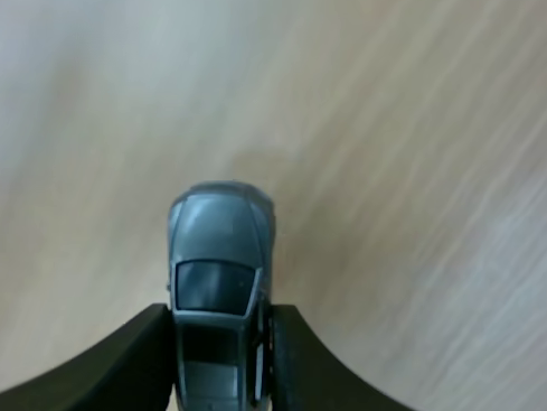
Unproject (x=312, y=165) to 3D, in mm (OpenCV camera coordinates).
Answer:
(13, -13, 143)

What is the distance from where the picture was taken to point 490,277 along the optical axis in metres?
0.138

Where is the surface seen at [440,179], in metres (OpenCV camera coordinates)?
(0.052, -0.008, 0.135)

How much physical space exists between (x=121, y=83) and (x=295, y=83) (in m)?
0.062

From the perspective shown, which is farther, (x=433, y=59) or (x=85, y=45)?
(x=85, y=45)

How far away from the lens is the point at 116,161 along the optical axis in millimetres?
156

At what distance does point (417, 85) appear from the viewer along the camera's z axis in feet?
0.432

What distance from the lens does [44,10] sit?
152 millimetres

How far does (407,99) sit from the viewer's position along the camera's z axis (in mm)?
133

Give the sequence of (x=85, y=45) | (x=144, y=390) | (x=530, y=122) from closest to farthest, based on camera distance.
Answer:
1. (x=144, y=390)
2. (x=530, y=122)
3. (x=85, y=45)

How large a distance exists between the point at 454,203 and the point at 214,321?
83 millimetres

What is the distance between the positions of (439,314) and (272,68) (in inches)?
3.82

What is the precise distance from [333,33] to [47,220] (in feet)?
0.413

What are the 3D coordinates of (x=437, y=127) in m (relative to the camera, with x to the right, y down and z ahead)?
(0.050, -0.024, 0.133)

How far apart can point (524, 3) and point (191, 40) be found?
10.1 centimetres

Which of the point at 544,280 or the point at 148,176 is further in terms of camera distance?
the point at 148,176

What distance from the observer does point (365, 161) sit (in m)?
0.139

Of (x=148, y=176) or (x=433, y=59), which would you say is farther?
(x=148, y=176)

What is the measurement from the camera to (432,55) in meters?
0.129

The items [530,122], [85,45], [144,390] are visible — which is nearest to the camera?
[144,390]

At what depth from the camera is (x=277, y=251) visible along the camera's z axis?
150 millimetres

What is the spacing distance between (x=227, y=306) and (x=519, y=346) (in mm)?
100

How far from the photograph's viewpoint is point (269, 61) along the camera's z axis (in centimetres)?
13.9
